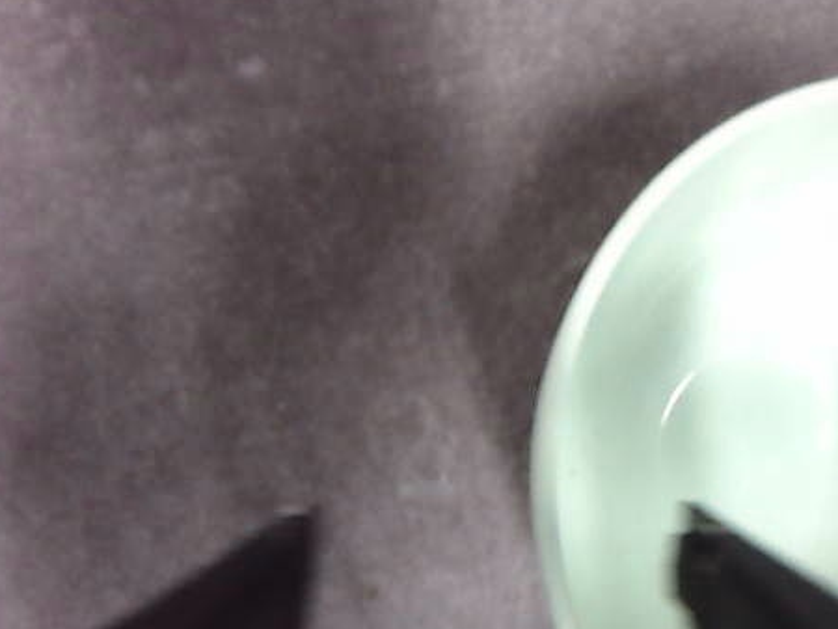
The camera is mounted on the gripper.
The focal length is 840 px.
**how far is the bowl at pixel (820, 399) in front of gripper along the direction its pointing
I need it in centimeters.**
6.3 cm.

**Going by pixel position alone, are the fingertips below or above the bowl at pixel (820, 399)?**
Below.

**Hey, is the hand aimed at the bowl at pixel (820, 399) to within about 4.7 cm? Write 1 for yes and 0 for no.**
0

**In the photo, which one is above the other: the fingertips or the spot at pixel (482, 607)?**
The fingertips.

